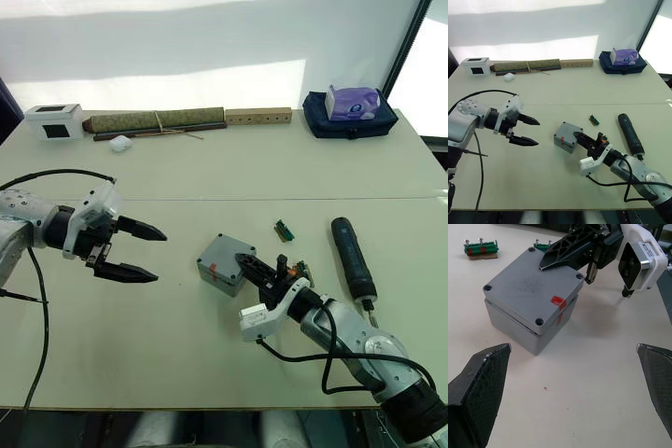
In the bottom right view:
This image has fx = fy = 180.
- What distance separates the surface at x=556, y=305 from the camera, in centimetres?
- Roughly 17.1 cm
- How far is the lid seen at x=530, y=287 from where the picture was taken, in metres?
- Roughly 0.178 m
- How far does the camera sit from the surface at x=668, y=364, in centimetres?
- Roughly 7.3 cm
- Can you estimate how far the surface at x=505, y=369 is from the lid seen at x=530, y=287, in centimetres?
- Roughly 10.6 cm
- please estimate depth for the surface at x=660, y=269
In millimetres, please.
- Roughly 195 mm
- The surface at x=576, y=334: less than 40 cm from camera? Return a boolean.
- True
